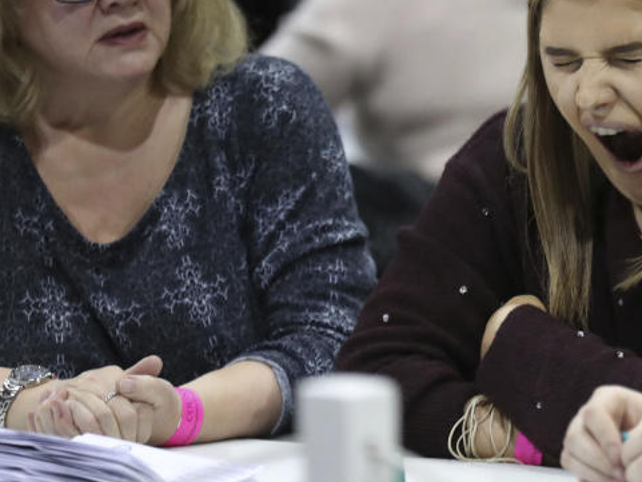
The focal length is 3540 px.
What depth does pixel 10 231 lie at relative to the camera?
14.6 ft

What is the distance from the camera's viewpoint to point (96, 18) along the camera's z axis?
439 cm

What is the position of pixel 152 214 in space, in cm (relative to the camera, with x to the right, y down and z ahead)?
(-21, -3, 451)

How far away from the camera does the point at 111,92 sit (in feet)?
15.1

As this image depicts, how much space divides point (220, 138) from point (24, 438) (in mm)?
1076

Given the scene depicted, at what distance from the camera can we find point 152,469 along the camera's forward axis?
347 centimetres

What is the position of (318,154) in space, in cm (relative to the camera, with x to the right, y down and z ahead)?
(0, -11, 457)

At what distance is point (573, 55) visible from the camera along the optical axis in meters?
3.80

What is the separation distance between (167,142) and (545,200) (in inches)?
27.9

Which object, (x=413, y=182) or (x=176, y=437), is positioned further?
(x=413, y=182)

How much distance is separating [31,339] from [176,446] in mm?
437

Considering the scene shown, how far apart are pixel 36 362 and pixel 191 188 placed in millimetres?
317

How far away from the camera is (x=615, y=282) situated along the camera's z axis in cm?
404

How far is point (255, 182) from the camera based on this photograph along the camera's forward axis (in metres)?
4.58

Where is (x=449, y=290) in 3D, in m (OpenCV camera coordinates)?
(0.15, 0.06, 4.12)

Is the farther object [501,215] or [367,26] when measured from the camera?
[367,26]

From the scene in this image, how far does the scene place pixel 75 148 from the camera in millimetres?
4581

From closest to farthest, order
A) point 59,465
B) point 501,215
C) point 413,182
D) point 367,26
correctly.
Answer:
point 59,465 → point 501,215 → point 413,182 → point 367,26

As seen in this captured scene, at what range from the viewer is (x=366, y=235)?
4.63m

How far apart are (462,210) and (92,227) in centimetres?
56

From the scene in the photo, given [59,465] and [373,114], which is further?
[373,114]

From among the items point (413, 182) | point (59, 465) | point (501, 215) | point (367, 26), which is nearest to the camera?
point (59, 465)

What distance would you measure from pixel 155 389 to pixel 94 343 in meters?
0.57
